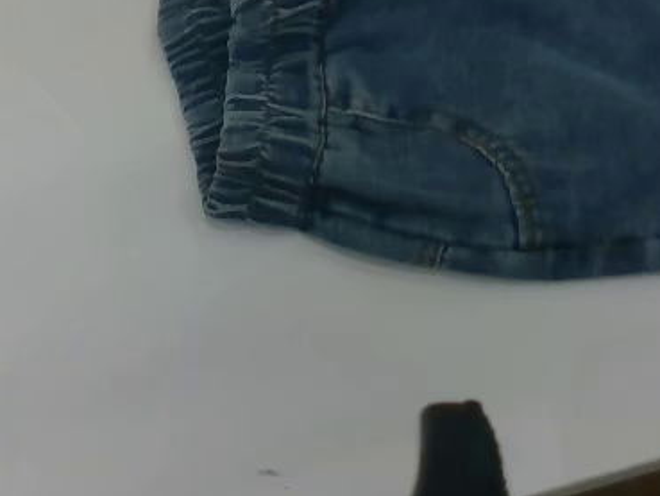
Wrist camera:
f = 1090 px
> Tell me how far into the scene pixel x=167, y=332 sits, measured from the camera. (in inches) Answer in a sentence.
The distance from the camera to pixel x=167, y=332 is 17.6 in.
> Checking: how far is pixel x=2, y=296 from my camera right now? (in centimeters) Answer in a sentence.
Along the camera's viewing axis, pixel x=2, y=296 is 45.9 cm out.
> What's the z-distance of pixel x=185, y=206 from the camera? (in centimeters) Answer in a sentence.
The depth of pixel x=185, y=206 is 47.7 cm.
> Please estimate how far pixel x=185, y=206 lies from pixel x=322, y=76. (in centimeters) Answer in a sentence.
The direct distance between pixel x=185, y=206 and pixel x=322, y=76 works out to 8.3 cm.
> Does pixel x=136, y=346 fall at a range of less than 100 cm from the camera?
yes
